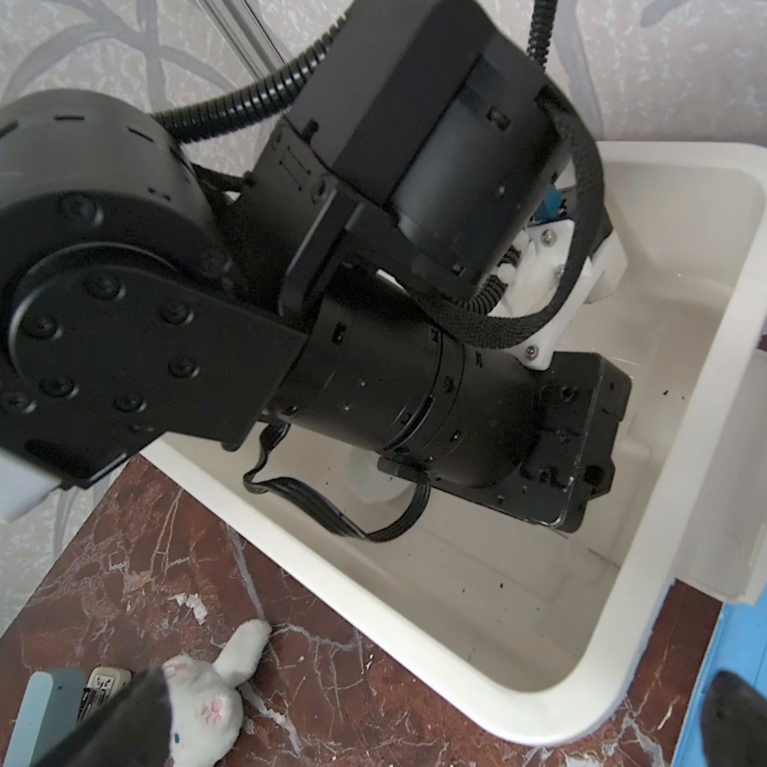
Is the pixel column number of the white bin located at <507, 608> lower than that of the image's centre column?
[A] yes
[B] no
B
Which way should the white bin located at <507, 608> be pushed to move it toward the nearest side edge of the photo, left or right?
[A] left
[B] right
B
